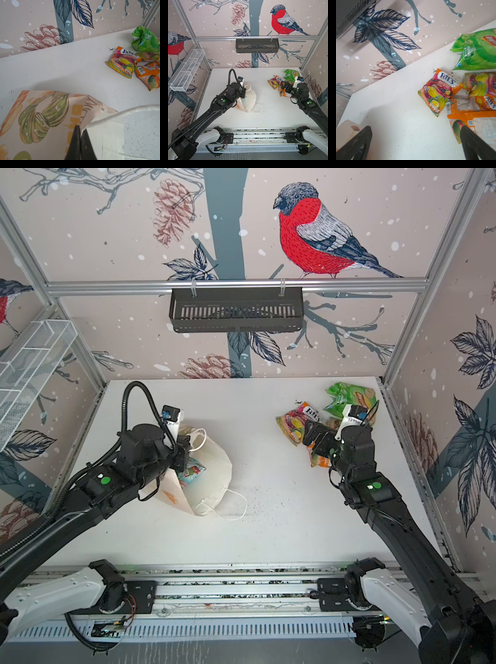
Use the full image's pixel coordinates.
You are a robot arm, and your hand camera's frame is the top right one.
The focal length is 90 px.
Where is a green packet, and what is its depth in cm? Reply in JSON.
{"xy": [488, 48], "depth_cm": 26.0}
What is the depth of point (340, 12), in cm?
25.8
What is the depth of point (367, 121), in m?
0.502
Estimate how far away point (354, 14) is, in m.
0.272
